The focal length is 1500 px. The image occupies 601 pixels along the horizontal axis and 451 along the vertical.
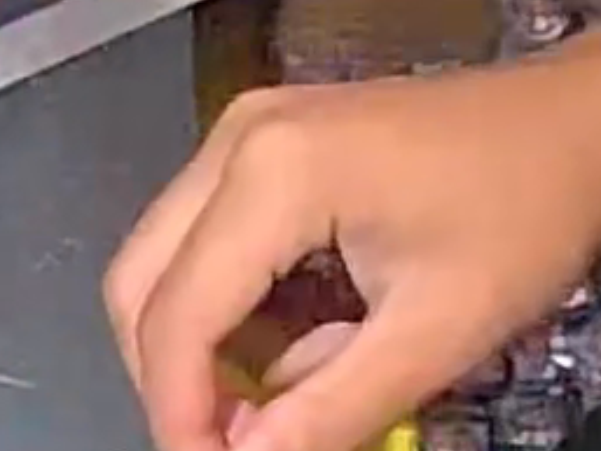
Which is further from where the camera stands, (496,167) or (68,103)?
(68,103)

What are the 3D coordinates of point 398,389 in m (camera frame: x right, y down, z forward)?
(0.022, 0.037, 0.340)

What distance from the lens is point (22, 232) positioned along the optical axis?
676 mm

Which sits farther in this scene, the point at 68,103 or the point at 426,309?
the point at 68,103

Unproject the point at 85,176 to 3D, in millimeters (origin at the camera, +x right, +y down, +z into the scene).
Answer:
(-100, -23, 690)

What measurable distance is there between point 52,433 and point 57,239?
0.090 m

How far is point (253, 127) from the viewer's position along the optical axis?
338 mm

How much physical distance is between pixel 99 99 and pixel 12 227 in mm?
78

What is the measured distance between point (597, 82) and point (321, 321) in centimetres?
9.0

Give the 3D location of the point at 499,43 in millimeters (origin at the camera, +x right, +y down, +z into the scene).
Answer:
(164, -152, 1272)

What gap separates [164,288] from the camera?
1.109 feet

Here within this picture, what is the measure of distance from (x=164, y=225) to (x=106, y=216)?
34.4cm

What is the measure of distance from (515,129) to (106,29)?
407 mm

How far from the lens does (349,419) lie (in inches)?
13.43

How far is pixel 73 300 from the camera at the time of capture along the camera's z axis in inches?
25.96

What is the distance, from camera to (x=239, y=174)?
33.5cm

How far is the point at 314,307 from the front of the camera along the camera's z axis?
0.390 metres

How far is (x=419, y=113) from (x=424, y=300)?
44 mm

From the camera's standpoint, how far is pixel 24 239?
2.212ft

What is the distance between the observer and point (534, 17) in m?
1.276
